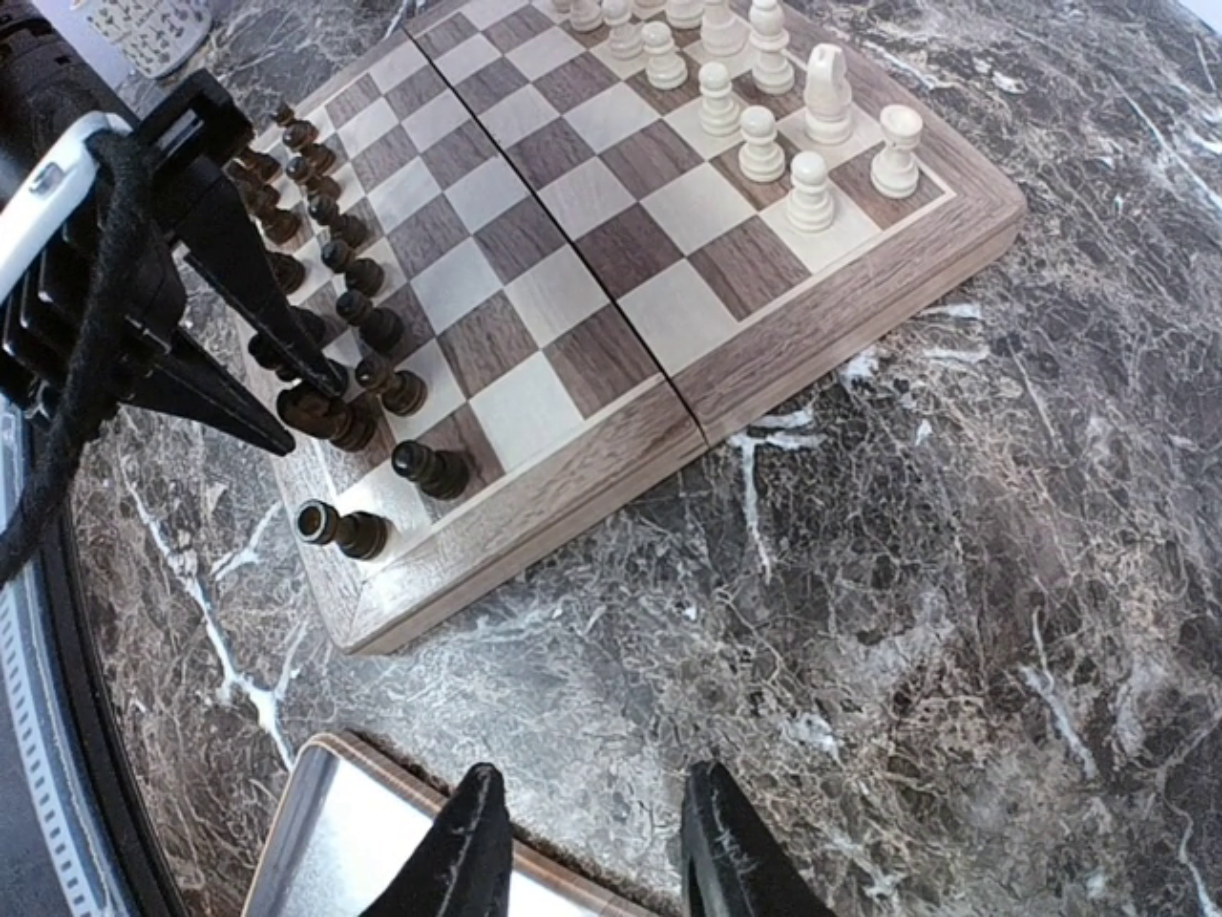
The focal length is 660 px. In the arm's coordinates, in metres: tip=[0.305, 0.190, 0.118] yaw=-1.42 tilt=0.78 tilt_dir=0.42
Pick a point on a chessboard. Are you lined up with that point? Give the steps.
Chessboard: at (608, 300)
Spot straight below the gripper: (685, 723)
Error right in the image ≈ -0.016 m
Error up in the image ≈ 0.135 m
Image right, in the arm's axes = (cos(yaw), sin(yaw)) = (cos(-1.42), sin(-1.42)) = (0.150, -0.989)
Image up, in the arm's axes = (-sin(yaw), cos(yaw)) = (0.989, 0.150)
Move = error right × image right + error up × image up = -0.016 × (0.150, -0.989) + 0.135 × (0.989, 0.150) = (0.131, 0.036) m
Target = tip + move = (0.305, 0.190) + (0.131, 0.036) = (0.436, 0.226) m
Length of the move = √(0.131² + 0.036²) = 0.136 m
Lined up (within 0.02 m)? 0.136 ≥ 0.02, so no
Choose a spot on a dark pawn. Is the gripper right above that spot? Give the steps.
Dark pawn: at (440, 472)
Spot straight below the gripper: (685, 723)
Error right in the image ≈ -0.067 m
Error up in the image ≈ 0.077 m
Image right, in the arm's axes = (cos(yaw), sin(yaw)) = (cos(-1.42), sin(-1.42)) = (0.150, -0.989)
Image up, in the arm's axes = (-sin(yaw), cos(yaw)) = (0.989, 0.150)
Move = error right × image right + error up × image up = -0.067 × (0.150, -0.989) + 0.077 × (0.989, 0.150) = (0.066, 0.078) m
Target = tip + move = (0.305, 0.190) + (0.066, 0.078) = (0.371, 0.268) m
Length of the move = √(0.066² + 0.078²) = 0.102 m
Lined up (within 0.02 m)? 0.102 ≥ 0.02, so no
